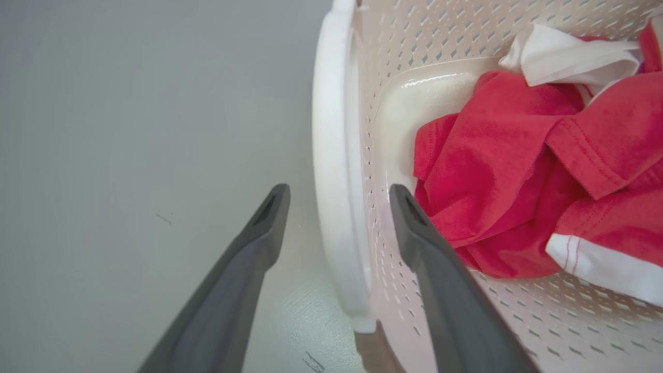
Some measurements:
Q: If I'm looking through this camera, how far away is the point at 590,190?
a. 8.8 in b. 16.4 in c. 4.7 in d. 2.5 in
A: c
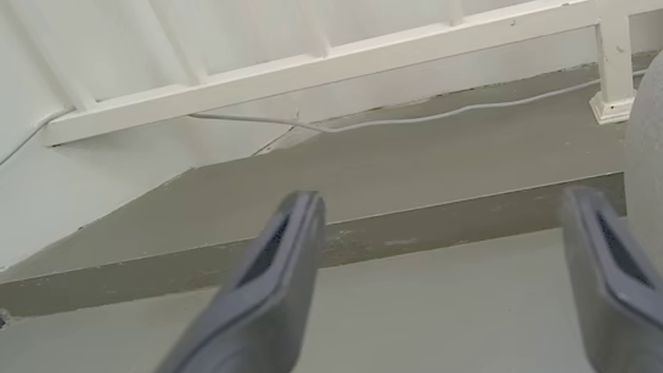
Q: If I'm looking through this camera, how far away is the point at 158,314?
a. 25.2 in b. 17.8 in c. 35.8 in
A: c
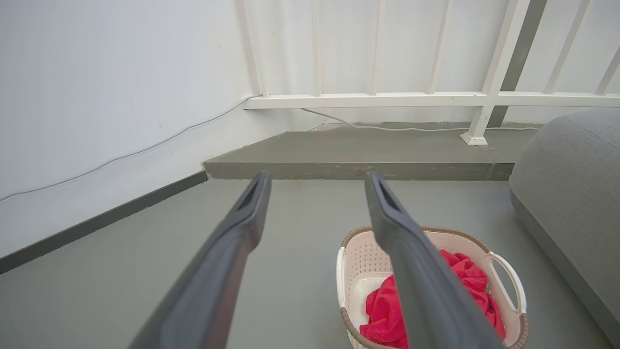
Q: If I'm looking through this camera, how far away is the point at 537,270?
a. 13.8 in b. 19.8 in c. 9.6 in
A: b
